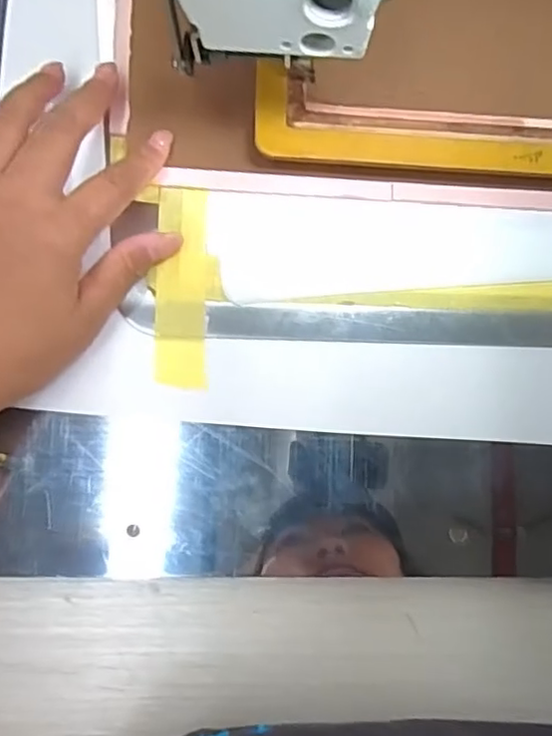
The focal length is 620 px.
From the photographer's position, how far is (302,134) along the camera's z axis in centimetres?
31.8

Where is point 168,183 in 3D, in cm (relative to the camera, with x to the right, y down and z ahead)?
(-5.1, -9.2, 33.2)

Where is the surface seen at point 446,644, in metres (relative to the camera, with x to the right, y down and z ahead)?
(0.089, 0.145, 0.307)

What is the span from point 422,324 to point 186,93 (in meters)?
0.170

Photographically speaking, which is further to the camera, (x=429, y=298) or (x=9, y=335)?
(x=429, y=298)

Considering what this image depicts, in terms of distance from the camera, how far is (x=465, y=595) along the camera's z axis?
310mm

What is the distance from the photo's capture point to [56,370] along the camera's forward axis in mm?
307

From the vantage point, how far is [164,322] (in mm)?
325

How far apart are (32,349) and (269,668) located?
18.9cm

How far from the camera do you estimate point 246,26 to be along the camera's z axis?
0.246 metres

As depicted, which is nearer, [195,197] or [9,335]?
[9,335]

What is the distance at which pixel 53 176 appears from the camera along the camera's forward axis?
300 millimetres

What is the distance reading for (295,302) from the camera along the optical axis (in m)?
0.323

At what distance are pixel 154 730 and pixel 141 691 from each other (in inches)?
0.78

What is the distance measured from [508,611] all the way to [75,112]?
32.5 cm

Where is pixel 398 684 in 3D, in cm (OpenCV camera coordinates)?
(6.3, 16.3, 30.5)

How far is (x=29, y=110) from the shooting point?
1.025 ft

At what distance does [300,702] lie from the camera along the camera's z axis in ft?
1.002

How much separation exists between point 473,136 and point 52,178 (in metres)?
0.203

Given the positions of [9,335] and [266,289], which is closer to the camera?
[9,335]

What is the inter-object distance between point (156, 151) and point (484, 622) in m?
0.293
